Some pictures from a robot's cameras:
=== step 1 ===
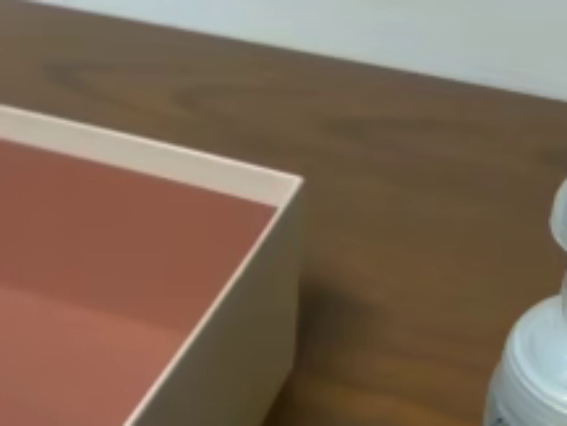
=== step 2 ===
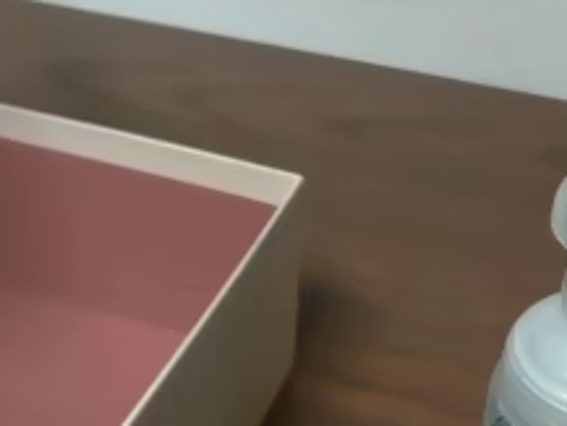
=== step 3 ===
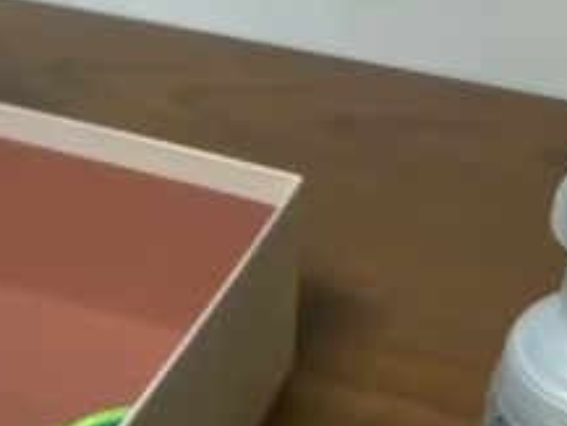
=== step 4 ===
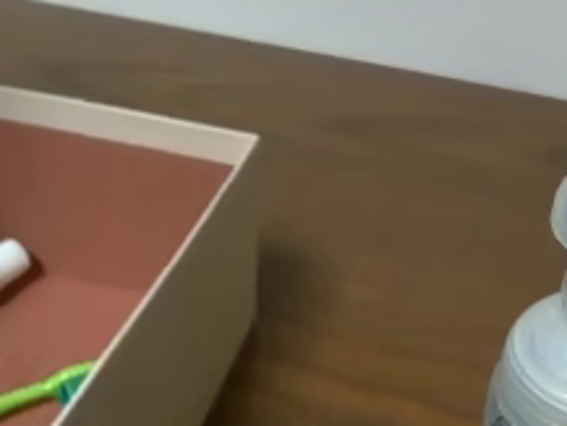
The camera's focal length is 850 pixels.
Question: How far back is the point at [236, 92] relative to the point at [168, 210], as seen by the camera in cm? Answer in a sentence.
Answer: Relative to the point at [168, 210], the point at [236, 92] is further back by 21.6 centimeters.

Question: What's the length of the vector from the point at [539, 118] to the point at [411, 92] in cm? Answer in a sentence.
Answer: The distance separating the point at [539, 118] and the point at [411, 92] is roughly 9.0 centimeters.

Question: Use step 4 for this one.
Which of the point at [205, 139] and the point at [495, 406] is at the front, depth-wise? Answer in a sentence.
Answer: Between the point at [495, 406] and the point at [205, 139], the nearer to the camera turns out to be the point at [495, 406].

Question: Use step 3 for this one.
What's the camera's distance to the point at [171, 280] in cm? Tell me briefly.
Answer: The depth at the point at [171, 280] is 35.2 centimeters.

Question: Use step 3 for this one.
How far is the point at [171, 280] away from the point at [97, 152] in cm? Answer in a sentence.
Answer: The point at [97, 152] lies at a distance from the point at [171, 280] of about 5.9 centimeters.

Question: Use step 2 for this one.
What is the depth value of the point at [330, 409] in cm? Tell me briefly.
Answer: The point at [330, 409] is at a depth of 33.9 centimeters.

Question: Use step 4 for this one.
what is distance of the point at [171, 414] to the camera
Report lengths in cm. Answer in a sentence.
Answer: Measured from the camera, the point at [171, 414] is 28.6 centimeters away.

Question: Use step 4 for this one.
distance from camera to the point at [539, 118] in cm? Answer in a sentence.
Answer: The z-distance from the camera to the point at [539, 118] is 56.1 centimeters.

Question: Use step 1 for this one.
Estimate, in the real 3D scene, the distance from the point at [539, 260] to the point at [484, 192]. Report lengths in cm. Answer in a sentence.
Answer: Measured in 3D, the distance from the point at [539, 260] to the point at [484, 192] is 6.6 centimeters.

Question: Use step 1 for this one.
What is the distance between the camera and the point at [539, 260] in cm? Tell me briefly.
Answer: The point at [539, 260] is at a depth of 42.7 centimeters.

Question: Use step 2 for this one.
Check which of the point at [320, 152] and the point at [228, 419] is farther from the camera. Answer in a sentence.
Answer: Of the point at [320, 152] and the point at [228, 419], the camera is farther from the point at [320, 152].

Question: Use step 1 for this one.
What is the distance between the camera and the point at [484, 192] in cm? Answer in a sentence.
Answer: Along the camera's viewing axis, the point at [484, 192] is 47.9 centimeters out.

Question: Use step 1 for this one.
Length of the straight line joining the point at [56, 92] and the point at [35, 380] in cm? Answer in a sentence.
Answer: The point at [56, 92] and the point at [35, 380] are 25.8 centimeters apart.

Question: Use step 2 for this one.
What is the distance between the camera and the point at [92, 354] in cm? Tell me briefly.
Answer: The point at [92, 354] sits 35.8 centimeters from the camera.

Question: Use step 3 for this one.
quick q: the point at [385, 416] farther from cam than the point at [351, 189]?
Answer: no

